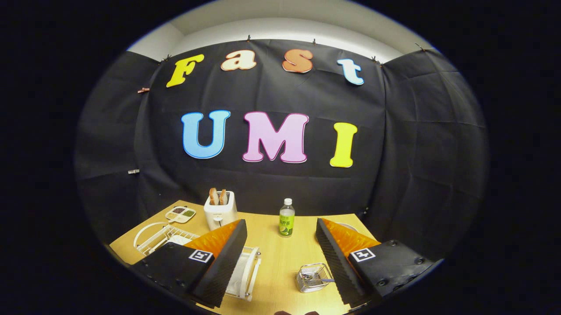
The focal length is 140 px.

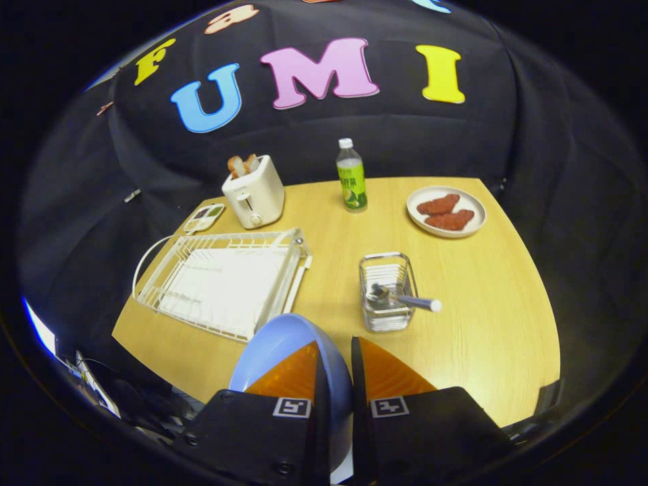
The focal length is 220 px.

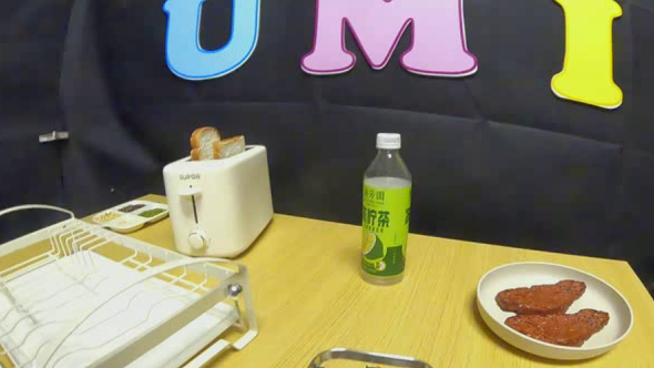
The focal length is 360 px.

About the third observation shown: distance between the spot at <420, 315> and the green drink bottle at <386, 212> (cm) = 14
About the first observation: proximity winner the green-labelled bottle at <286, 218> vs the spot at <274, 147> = green-labelled bottle at <286, 218>
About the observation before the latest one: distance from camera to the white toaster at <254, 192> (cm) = 53
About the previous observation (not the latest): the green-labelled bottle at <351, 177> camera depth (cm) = 48
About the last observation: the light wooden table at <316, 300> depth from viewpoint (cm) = 42
